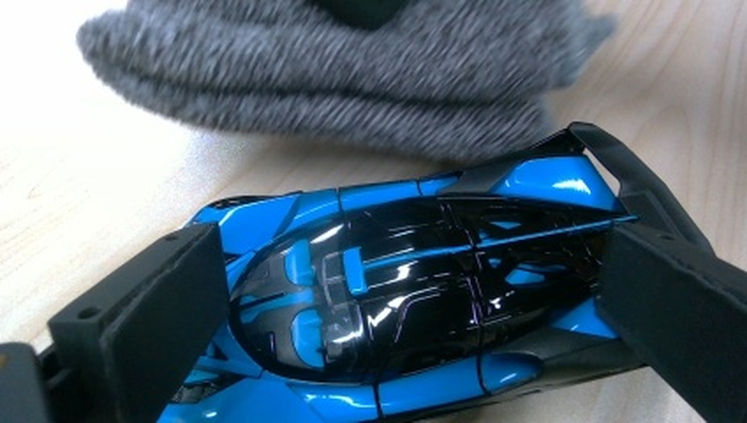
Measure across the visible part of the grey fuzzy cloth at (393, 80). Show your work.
True size ≈ 13.9 cm
Opposite edges: (103, 80), (575, 80)
Size in the image = 575 − 103 = 472 px
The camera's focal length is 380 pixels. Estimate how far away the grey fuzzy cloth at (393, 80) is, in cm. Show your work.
Depth = focal length × true size ÷ size in the image = 380 × 13.9 ÷ 472 = 11.2 cm
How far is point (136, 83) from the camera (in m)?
0.108
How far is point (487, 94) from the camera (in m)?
0.113
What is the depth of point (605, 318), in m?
0.089
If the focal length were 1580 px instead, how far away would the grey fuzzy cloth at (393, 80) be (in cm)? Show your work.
Depth = focal length × true size ÷ size in the image = 1580 × 13.9 ÷ 472 = 46.5 cm
